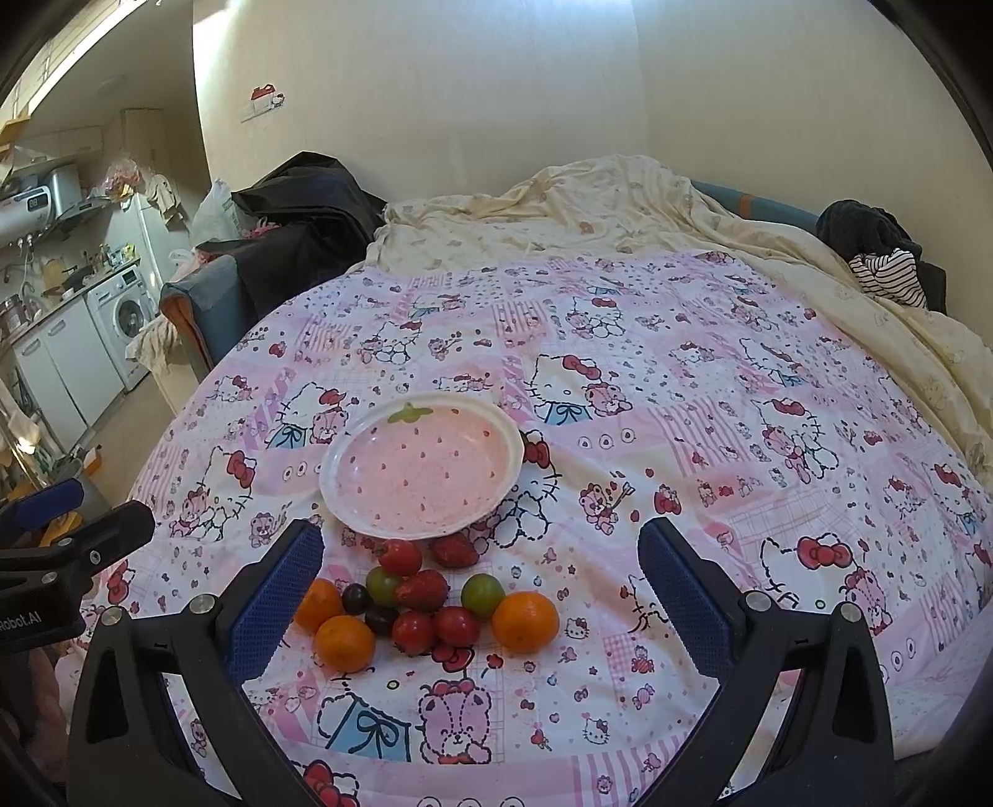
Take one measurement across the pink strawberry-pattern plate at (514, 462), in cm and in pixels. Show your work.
Physical size ≈ 19.8 cm
Edge pixels: (319, 478), (523, 453)
Size in the image = sqrt((523 - 319)^2 + (478 - 453)^2) = 206 px
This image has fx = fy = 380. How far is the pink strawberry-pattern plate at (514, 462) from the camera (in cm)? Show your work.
Depth = focal length * physical size / size in the image = 380 * 19.8 / 206 = 36.5 cm
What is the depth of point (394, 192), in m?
1.42
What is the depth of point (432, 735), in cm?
16.6
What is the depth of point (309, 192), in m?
1.04
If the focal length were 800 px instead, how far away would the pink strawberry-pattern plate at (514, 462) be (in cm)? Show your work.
Depth = focal length * physical size / size in the image = 800 * 19.8 / 206 = 76.9 cm
